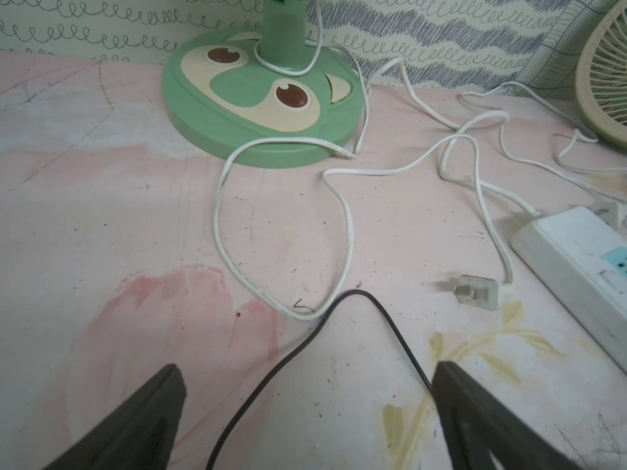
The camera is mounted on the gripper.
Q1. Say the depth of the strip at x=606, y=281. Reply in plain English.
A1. Somewhere near 19.4cm.

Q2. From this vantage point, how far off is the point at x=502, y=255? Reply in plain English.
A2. 22.9cm from the camera.

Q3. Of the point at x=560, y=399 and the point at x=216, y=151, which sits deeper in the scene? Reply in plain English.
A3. The point at x=216, y=151, by depth.

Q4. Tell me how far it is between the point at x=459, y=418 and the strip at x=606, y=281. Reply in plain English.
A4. I'd say 19.9cm.

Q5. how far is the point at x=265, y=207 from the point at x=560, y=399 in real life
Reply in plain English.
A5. Somewhere around 23.5cm.

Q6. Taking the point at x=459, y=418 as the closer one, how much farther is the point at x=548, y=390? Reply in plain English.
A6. It's 8.6cm farther away.

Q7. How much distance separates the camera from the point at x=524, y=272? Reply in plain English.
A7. Roughly 22.3cm.

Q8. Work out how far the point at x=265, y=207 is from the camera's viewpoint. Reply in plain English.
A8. The point at x=265, y=207 sits about 22.2cm away.

